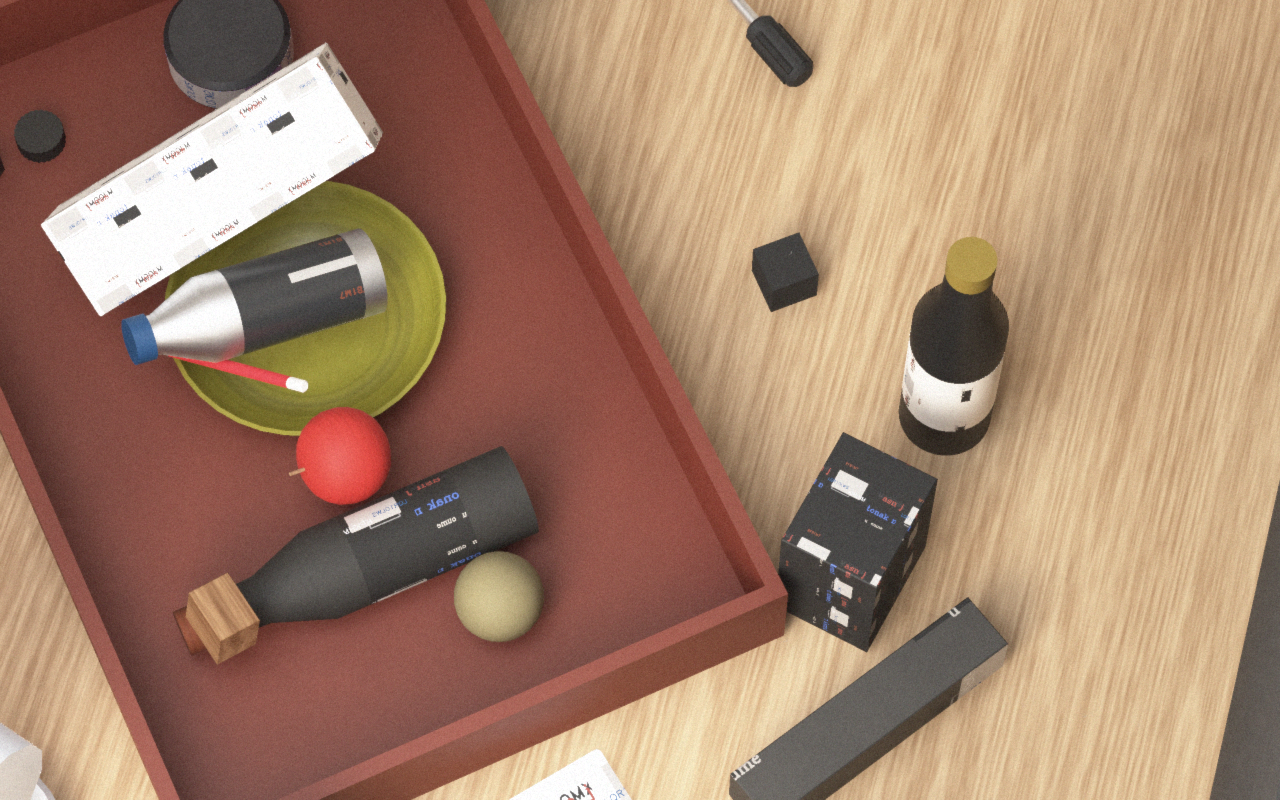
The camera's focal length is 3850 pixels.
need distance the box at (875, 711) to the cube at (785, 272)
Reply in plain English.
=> Straight-line distance, the box at (875, 711) to the cube at (785, 272): 0.31 meters.
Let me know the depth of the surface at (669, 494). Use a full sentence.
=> The range from the camera to the surface at (669, 494) is 2.47 meters.
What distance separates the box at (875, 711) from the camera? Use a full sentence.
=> Looking through the camera, the box at (875, 711) is about 2.37 meters away.
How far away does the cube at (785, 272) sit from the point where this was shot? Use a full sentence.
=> Looking through the camera, the cube at (785, 272) is about 2.50 meters away.
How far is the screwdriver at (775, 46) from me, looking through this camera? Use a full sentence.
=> The estimated depth of the screwdriver at (775, 46) from the camera is 2.58 meters.
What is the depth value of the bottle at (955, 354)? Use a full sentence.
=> From where the picture was taken, the bottle at (955, 354) is about 2.35 meters away.
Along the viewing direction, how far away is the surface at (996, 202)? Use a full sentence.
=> The surface at (996, 202) is at a depth of 2.56 meters.
